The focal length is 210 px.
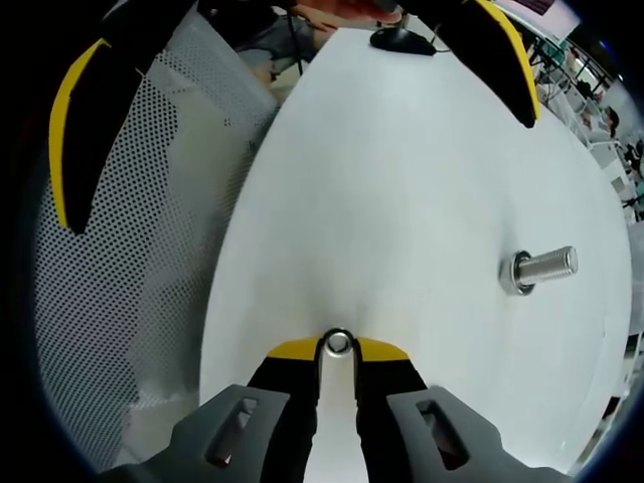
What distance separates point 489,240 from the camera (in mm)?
136

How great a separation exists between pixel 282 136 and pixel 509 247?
218 millimetres

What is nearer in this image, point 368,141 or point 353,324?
point 353,324

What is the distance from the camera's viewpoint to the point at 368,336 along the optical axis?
0.124m

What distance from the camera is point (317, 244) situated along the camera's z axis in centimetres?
13.9

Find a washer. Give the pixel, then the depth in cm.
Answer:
[339, 343], 12.2 cm

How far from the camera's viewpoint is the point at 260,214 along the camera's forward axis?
0.478ft

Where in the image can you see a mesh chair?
(152, 253)

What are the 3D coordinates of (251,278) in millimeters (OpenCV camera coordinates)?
(-52, 21, 135)

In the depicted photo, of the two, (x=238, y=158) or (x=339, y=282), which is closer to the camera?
(x=339, y=282)

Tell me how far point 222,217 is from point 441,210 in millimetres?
169

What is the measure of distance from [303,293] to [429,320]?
0.085 m

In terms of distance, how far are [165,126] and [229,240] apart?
0.323 feet

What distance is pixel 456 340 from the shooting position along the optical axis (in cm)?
12.0

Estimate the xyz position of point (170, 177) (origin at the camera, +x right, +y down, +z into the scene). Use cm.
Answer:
(-11.0, -4.7, 11.2)

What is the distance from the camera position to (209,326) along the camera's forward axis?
0.127 metres

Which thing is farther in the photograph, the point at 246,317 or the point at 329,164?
the point at 329,164

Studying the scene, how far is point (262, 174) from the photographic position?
0.154 m

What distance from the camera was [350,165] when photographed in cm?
15.4
